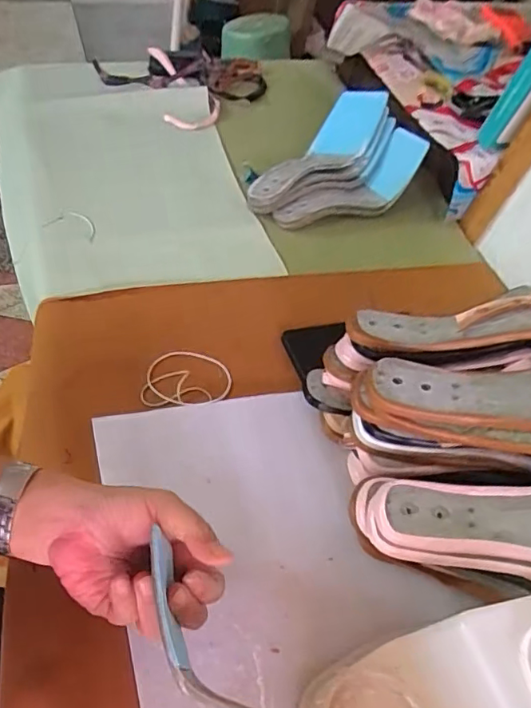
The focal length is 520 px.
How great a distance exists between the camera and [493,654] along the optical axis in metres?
0.320

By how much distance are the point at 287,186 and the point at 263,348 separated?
0.271m

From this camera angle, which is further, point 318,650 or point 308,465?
point 308,465

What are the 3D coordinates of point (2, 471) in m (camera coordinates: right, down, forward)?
(-0.192, 0.086, 0.340)

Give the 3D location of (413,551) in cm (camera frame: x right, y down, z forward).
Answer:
(10.8, 15.4, 40.6)

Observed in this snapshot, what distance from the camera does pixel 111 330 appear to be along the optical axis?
1.805ft

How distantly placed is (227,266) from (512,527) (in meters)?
0.439

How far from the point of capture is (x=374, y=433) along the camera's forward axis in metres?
0.470

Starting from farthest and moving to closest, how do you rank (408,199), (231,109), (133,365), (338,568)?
(231,109) > (408,199) > (133,365) > (338,568)

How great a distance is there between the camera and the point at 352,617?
1.371 ft

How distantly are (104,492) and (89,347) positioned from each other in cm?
23.3

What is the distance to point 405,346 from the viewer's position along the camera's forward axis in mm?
504

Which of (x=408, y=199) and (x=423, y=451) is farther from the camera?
(x=408, y=199)

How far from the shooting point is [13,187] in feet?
2.562

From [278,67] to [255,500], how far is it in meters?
0.860

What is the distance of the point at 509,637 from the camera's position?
1.078ft

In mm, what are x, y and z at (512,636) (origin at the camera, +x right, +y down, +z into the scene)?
(146, 175, 329)

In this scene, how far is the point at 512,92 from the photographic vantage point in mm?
768

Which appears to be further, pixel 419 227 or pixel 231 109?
pixel 231 109

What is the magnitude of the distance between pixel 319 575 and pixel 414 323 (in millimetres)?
244

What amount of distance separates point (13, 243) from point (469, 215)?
630mm

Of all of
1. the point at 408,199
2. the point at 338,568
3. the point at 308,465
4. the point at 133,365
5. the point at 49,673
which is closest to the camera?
the point at 49,673

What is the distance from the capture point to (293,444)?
1.633 ft
